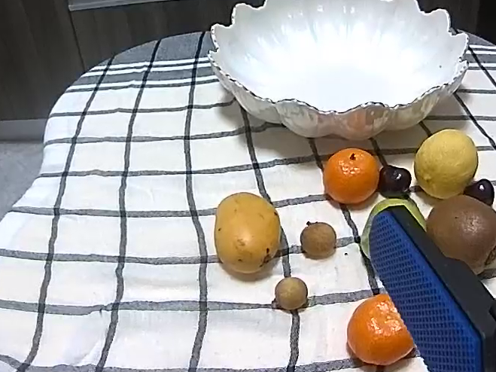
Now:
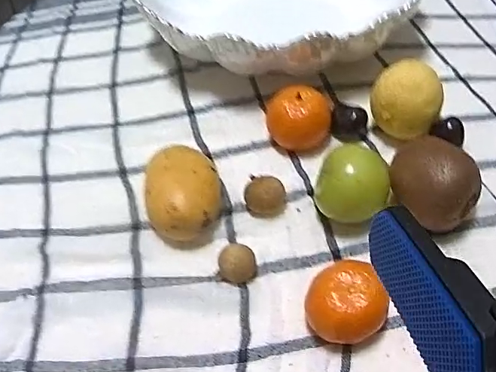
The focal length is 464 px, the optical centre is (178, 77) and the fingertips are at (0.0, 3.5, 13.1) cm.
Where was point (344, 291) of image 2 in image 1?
[382, 318]
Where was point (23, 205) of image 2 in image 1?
[101, 235]
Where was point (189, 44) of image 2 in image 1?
[260, 105]
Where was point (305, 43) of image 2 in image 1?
[361, 111]
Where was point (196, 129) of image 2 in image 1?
[261, 181]
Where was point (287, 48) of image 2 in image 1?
[346, 115]
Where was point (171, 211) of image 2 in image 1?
[238, 246]
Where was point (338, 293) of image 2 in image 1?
[376, 319]
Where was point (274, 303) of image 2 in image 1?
[320, 329]
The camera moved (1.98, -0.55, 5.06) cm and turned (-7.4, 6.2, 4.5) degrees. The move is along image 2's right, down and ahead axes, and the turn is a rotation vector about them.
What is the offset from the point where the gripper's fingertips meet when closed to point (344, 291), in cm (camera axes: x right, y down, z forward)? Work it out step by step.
In image 1: (382, 318)
Lens distortion: too large to triangulate
Estimated depth ≈ 20.3 cm
Right of the camera ≈ 8.2 cm
Down from the camera ≈ 10.7 cm
From the fingertips = (right, down, depth) - fingertips = (8.2, 10.7, 20.3) - (0.0, 3.5, 13.1) = (8.2, 7.2, 7.2) cm
Between the fingers? no
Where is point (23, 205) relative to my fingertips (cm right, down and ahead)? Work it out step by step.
In image 1: (101, 235)
Lens distortion: too large to triangulate
Estimated depth ≈ 32.1 cm
Right of the camera ≈ -11.5 cm
Down from the camera ≈ 9.5 cm
From the fingertips = (right, down, depth) - fingertips = (-11.5, 9.5, 32.1) - (0.0, 3.5, 13.1) = (-11.5, 6.0, 19.0) cm
Between the fingers? no
